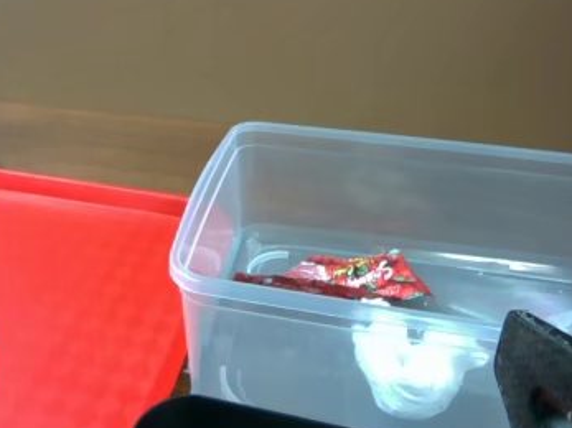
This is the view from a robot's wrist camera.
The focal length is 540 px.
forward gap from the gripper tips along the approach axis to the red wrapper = 22.9 cm
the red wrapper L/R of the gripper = right
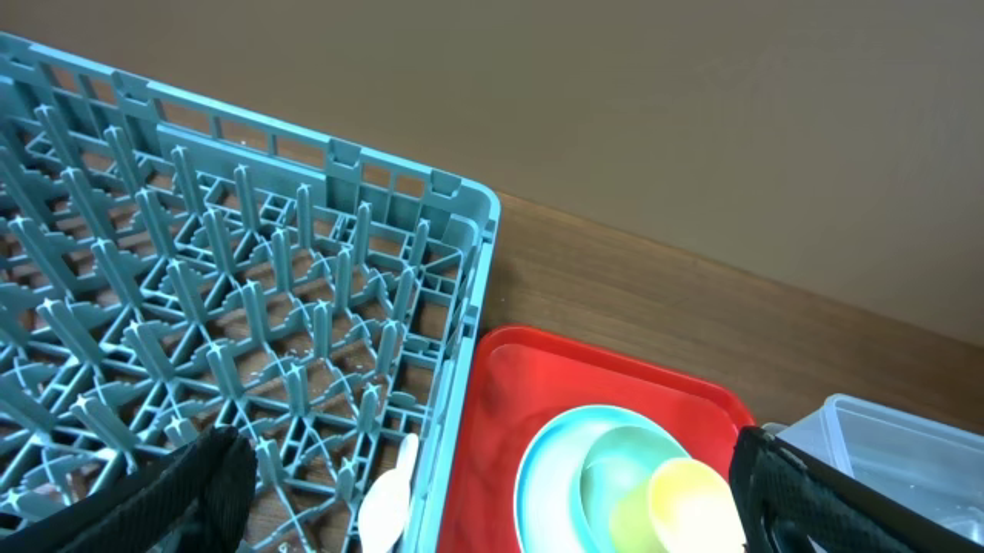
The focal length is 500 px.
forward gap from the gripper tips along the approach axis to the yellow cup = 16.5 cm
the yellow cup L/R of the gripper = right
